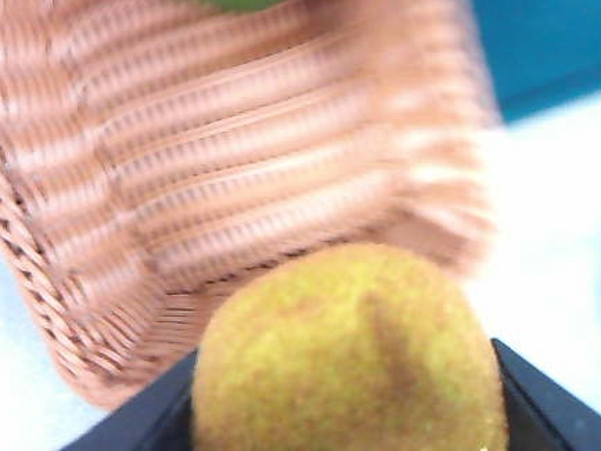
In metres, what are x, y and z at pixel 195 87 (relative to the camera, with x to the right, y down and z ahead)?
(-0.050, -0.066, 0.306)

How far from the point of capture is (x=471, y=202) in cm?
25.4

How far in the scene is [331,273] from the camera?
97 mm

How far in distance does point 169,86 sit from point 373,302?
239 mm

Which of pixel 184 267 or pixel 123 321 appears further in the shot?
pixel 184 267

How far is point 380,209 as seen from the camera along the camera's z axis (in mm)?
311

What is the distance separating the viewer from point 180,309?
311 millimetres

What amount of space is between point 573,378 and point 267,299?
0.941ft

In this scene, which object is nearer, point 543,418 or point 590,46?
point 543,418

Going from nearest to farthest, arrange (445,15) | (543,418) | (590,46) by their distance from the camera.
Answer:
(543,418), (445,15), (590,46)

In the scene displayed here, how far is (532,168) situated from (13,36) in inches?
9.89

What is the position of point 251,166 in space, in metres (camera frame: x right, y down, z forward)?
(-0.024, -0.029, 0.310)

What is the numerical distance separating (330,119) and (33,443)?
227 millimetres

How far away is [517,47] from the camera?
1.001ft

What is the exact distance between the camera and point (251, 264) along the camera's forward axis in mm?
316

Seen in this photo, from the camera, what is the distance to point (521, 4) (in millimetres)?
302

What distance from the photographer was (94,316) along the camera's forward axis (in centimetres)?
28.7

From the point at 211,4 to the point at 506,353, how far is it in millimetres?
210

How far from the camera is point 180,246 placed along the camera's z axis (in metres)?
0.32

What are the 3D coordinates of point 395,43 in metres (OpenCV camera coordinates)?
(0.039, -0.076, 0.258)

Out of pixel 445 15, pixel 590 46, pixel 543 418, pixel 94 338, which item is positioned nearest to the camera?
pixel 543 418

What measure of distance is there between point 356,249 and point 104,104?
236 mm

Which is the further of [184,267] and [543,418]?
[184,267]
